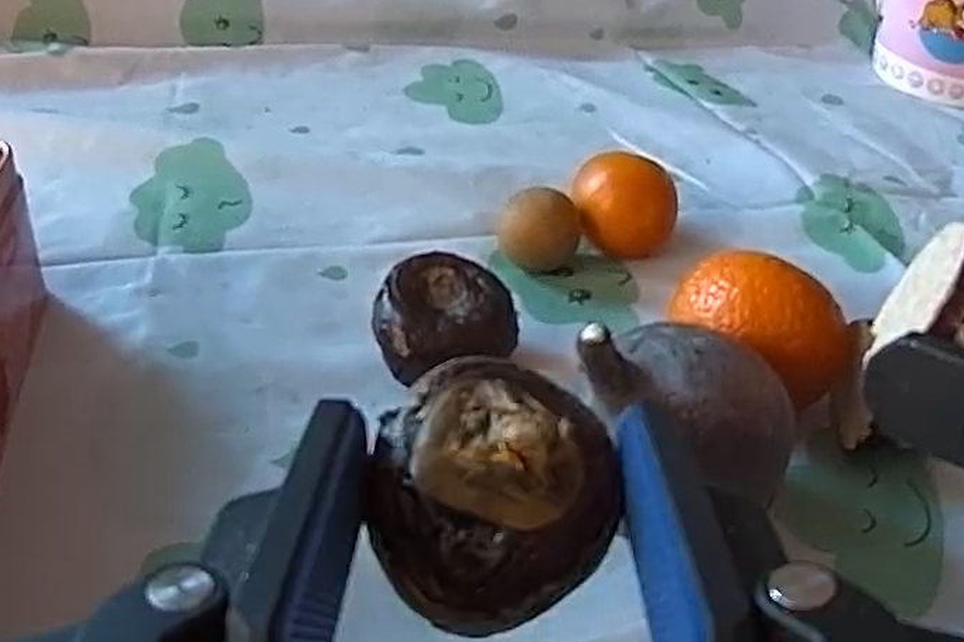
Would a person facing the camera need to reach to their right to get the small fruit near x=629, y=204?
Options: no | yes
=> no
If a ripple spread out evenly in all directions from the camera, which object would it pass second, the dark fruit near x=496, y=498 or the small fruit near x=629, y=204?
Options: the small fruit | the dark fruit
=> the small fruit
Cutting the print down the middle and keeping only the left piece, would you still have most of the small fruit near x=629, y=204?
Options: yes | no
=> no
